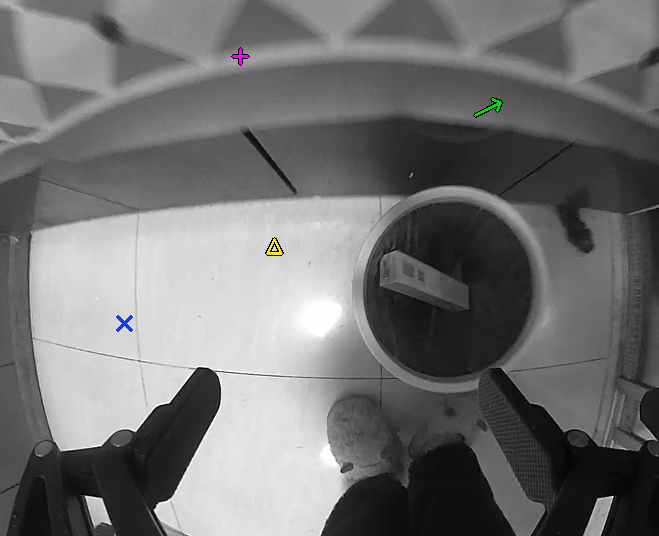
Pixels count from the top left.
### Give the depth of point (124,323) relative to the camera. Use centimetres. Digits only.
72.0

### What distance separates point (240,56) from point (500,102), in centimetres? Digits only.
15.5

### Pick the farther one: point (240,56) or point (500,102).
point (500,102)

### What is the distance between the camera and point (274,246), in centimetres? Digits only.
67.1

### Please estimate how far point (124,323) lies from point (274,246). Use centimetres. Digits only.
46.8

